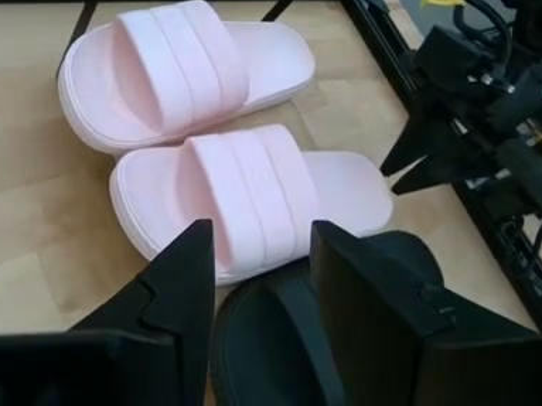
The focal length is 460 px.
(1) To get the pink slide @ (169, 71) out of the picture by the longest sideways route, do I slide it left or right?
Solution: right
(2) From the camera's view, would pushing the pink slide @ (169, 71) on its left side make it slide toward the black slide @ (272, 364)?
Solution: yes
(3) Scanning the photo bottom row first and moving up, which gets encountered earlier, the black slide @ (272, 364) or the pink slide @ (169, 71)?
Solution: the black slide
